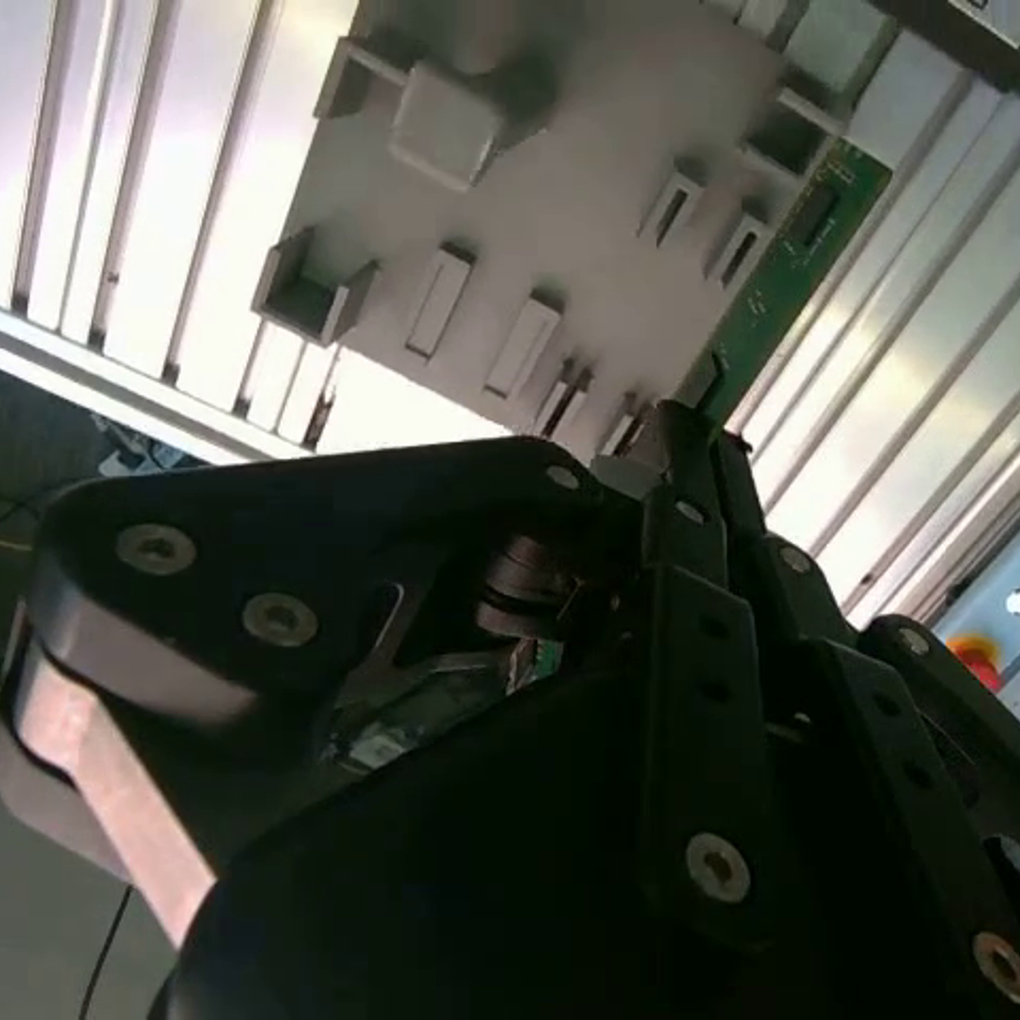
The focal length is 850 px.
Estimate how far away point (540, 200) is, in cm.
38.5
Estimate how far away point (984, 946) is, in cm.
6.7
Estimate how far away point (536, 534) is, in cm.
11.2
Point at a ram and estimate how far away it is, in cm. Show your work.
Location: (800, 258)
Edges: (699, 405), (866, 154)
Size in the image = sqrt((866 - 699)**2 + (405 - 154)**2) = 301 px
Physical size ~ 5.7 cm
Depth = focal length * physical size / size in the image = 850 * 5.7 / 301 = 16.1 cm
